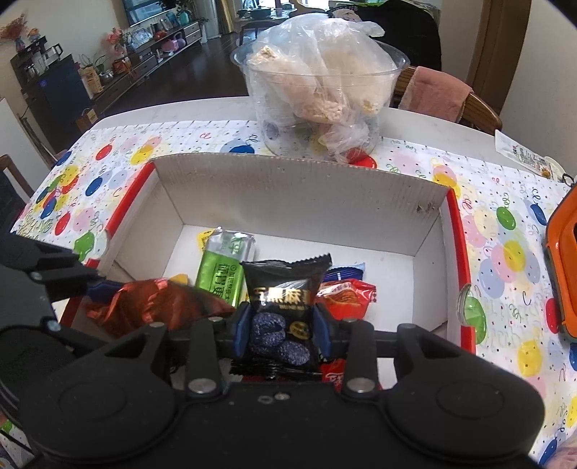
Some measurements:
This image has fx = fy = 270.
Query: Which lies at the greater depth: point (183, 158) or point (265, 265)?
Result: point (183, 158)
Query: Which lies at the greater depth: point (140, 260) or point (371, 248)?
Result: point (371, 248)
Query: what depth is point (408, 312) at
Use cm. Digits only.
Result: 24.3
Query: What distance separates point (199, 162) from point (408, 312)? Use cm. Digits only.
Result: 24.9
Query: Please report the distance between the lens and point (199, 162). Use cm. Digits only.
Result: 23.5
